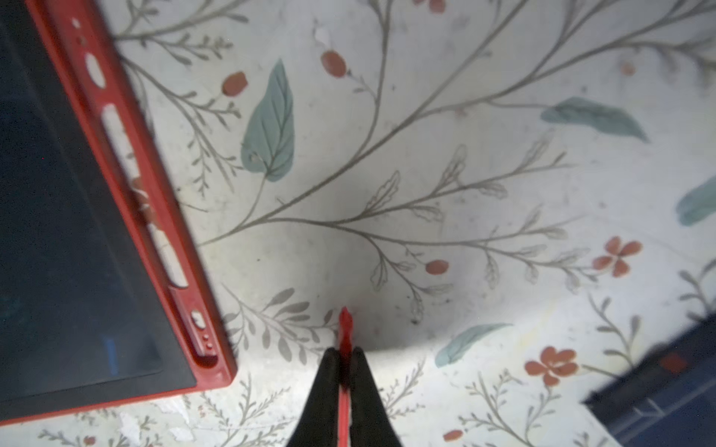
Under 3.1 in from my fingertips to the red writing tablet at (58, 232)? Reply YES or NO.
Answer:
NO
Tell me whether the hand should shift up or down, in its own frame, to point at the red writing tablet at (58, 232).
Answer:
up
